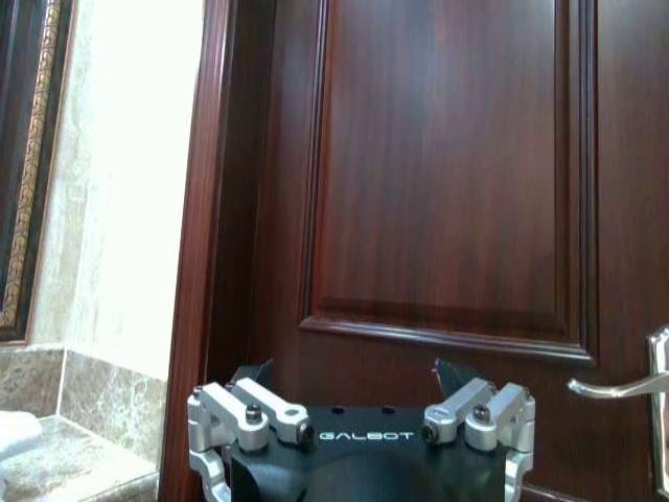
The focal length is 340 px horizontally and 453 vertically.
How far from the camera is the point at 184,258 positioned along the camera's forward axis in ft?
1.926

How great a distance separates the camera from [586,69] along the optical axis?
424 millimetres

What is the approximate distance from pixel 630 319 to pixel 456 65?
0.334 meters

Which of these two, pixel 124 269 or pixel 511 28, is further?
pixel 124 269

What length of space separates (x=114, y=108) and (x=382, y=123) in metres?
0.627

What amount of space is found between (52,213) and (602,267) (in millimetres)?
988

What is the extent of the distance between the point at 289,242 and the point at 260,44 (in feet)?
0.982

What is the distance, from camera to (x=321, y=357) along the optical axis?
0.549 meters

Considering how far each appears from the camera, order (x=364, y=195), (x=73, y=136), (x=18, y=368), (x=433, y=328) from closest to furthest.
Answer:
(x=433, y=328), (x=364, y=195), (x=18, y=368), (x=73, y=136)

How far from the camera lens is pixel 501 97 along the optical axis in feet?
1.549

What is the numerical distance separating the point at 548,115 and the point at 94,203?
87.9 cm

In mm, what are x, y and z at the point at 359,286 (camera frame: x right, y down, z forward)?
(35, 34, 540)

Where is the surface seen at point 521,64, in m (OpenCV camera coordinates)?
(0.253, -0.199, 0.464)

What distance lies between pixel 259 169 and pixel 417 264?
33.9cm

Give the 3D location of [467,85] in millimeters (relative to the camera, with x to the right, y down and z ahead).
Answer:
(192, -189, 498)

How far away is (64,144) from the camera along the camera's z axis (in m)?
0.758

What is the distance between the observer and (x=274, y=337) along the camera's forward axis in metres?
0.600

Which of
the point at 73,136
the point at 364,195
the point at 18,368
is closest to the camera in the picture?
the point at 364,195

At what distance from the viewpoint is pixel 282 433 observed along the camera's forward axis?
4.80 inches

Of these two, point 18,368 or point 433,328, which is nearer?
point 433,328

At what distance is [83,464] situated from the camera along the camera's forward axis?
52.2 cm

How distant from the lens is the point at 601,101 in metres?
0.412

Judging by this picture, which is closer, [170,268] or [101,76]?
[170,268]
